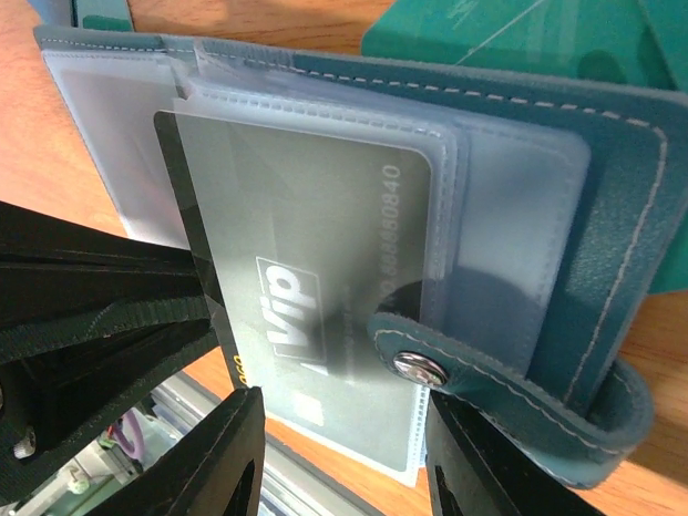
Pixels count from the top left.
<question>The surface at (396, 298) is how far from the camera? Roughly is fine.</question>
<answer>Around 8 centimeters.</answer>
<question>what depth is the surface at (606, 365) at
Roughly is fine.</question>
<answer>Around 7 centimeters.</answer>
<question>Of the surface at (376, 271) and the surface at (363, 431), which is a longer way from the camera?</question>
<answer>The surface at (363, 431).</answer>
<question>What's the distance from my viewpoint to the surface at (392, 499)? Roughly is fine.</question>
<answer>Around 16 centimeters.</answer>
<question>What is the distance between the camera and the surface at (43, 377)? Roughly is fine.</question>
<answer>Around 11 centimeters.</answer>
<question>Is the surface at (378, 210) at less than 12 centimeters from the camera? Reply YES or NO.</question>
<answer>YES.</answer>
